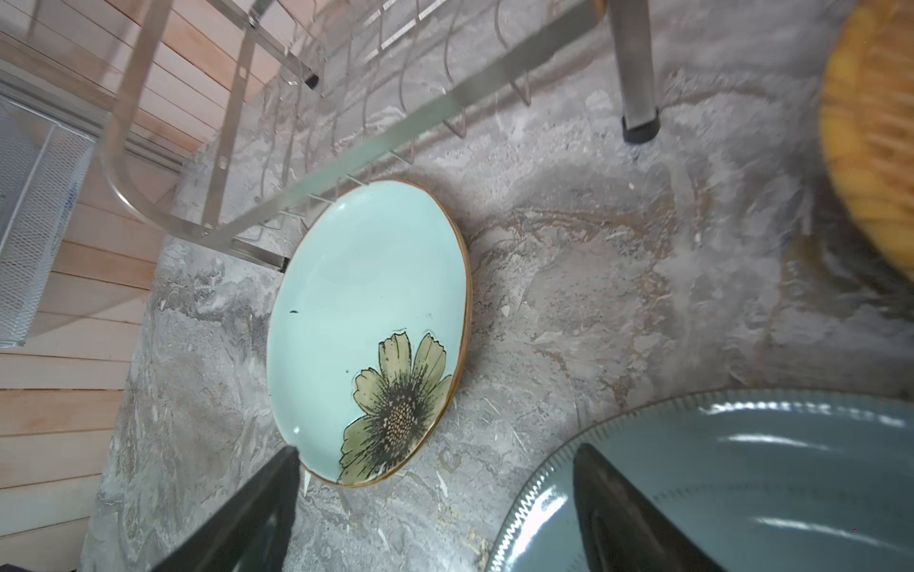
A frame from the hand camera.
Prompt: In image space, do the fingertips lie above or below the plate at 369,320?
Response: below

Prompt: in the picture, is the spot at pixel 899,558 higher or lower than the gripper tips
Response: lower

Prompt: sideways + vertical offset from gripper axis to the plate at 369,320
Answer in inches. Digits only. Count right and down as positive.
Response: [-2.2, 1.9]

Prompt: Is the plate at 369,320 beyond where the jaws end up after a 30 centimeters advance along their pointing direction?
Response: no

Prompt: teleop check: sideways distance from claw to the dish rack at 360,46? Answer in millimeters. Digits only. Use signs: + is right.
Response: -91

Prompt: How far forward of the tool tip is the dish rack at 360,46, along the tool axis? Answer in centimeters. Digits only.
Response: 36.6

